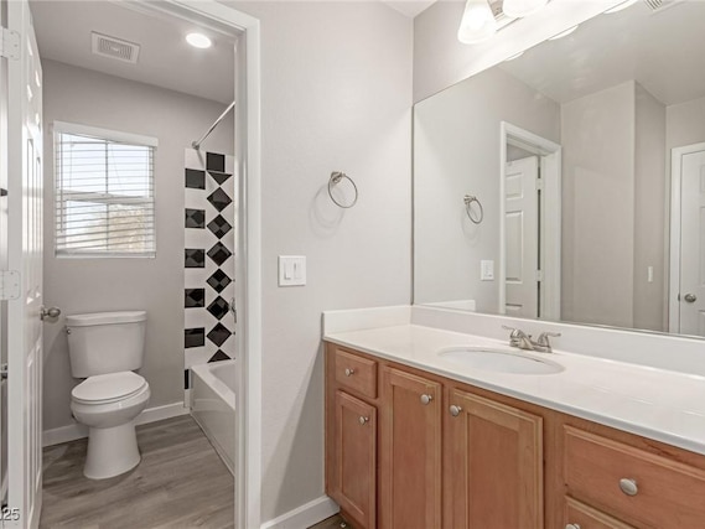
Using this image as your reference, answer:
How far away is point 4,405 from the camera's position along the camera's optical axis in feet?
3.82

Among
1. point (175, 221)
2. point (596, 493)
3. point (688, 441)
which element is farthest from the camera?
point (175, 221)

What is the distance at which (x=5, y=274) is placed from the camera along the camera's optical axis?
3.50 ft

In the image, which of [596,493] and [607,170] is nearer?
[596,493]

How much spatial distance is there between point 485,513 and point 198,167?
9.55ft

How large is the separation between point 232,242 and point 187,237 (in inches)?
14.4

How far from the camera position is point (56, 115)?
233cm

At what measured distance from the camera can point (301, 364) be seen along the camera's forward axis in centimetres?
162

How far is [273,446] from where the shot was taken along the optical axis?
60.5 inches

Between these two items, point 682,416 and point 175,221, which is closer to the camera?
point 682,416

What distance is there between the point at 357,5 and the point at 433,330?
1.67 meters

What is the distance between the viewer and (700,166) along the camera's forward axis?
43.7 inches

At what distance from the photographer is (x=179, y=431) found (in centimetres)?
251

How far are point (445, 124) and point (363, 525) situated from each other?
190cm

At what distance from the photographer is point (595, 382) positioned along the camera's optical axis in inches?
40.4

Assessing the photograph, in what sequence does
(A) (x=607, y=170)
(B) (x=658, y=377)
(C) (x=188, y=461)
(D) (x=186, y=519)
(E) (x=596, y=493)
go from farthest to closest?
(C) (x=188, y=461) > (D) (x=186, y=519) > (A) (x=607, y=170) > (B) (x=658, y=377) > (E) (x=596, y=493)

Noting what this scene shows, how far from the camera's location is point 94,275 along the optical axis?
2.45m

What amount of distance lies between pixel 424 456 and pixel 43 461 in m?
2.31

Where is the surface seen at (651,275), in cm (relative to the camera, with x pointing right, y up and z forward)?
(99, -4, 121)

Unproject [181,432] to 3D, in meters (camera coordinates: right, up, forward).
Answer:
(-1.20, -1.18, 2.49)

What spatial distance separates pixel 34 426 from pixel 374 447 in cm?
137

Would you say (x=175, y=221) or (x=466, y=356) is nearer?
(x=466, y=356)

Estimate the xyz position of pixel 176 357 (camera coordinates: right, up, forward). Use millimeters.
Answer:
(-1382, -729, 2800)
